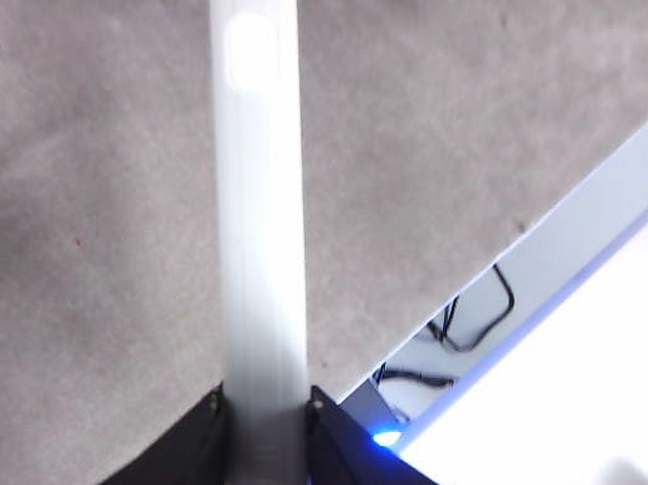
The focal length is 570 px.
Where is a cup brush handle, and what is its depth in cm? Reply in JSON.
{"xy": [259, 240], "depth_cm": 11.3}
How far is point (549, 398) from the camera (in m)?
0.358
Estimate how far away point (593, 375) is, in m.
0.375
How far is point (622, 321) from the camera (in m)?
0.396
